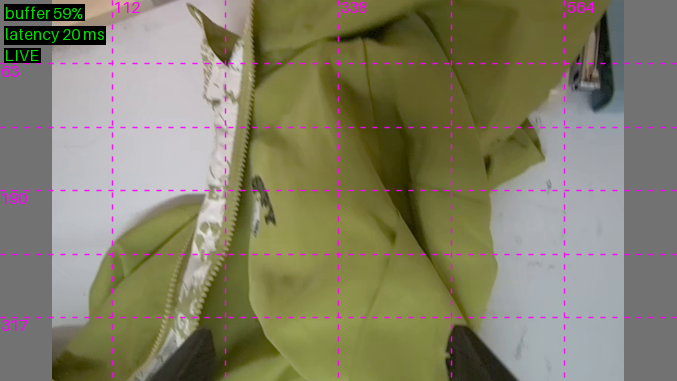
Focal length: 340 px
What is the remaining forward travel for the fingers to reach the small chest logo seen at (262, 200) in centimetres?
The approach depth from the fingertips to the small chest logo seen at (262, 200) is about 13.0 cm.
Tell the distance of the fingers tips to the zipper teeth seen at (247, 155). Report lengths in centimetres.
The straight-line distance between the gripper tips and the zipper teeth seen at (247, 155) is 18.5 cm.
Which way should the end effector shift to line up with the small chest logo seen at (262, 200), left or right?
Horizontally, the small chest logo seen at (262, 200) is offset from the gripper to the left.
